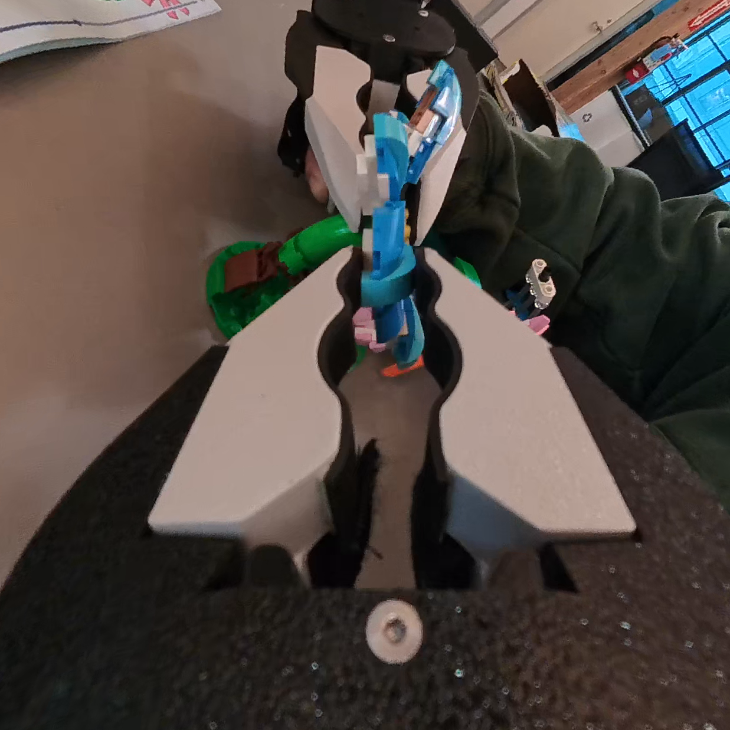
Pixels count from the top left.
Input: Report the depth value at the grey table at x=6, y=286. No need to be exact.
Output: 0.15 m
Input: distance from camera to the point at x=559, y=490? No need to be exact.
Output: 0.07 m
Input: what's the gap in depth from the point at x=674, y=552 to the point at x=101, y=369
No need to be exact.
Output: 0.11 m
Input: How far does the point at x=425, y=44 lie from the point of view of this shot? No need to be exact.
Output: 0.21 m
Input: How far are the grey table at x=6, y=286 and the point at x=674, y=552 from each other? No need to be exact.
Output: 0.18 m
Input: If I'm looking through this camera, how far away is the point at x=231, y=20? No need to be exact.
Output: 0.28 m
